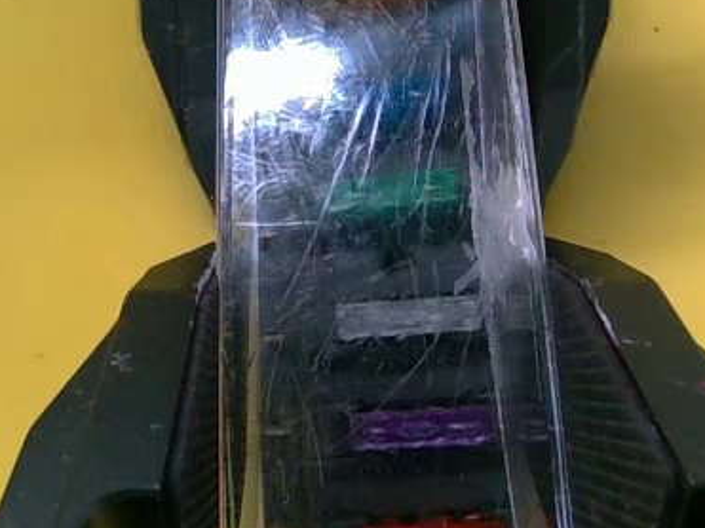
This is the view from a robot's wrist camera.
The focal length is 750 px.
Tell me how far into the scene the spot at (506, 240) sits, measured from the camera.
9.1 cm.
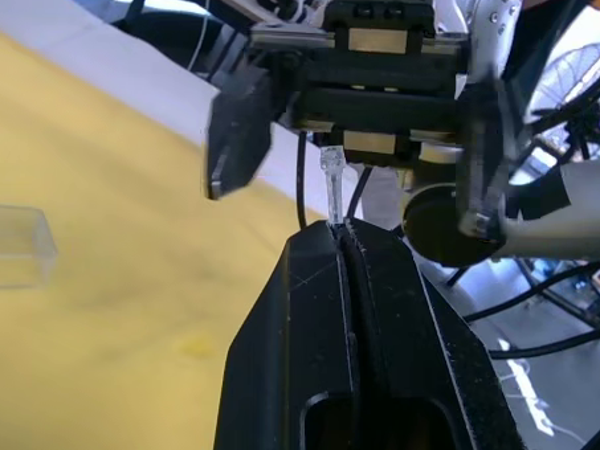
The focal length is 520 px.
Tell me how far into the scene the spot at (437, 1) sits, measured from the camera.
17.3 cm.
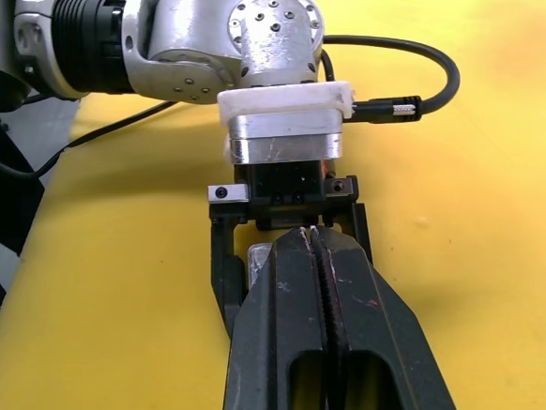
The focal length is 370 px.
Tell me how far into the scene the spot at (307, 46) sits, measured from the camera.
20.0 cm.
